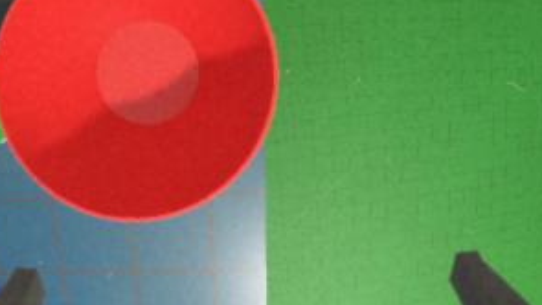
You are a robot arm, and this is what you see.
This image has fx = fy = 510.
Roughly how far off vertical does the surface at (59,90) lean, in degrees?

Approx. 38°.

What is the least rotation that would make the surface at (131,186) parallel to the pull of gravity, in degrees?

Approx. 26°.

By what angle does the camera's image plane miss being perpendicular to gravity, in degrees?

Approx. 13°.

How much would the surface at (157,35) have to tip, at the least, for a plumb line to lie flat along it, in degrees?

Approx. 90°.

